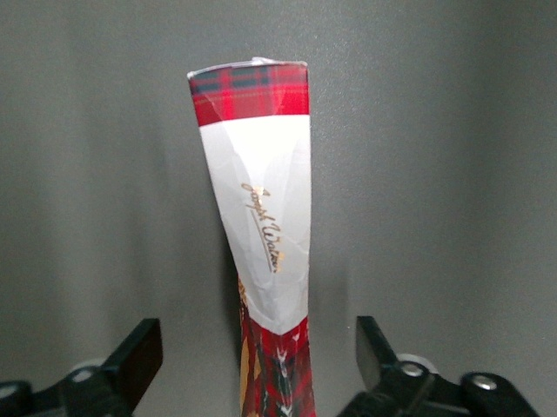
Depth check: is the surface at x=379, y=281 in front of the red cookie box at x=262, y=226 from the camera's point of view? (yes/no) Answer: No.
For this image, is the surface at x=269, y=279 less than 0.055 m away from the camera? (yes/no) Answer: No.
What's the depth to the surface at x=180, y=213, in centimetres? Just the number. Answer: 22.3
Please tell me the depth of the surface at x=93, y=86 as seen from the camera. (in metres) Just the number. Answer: 0.210
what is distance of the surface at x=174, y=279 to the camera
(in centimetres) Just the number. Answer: 22.9
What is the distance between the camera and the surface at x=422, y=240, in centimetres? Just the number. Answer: 23.2
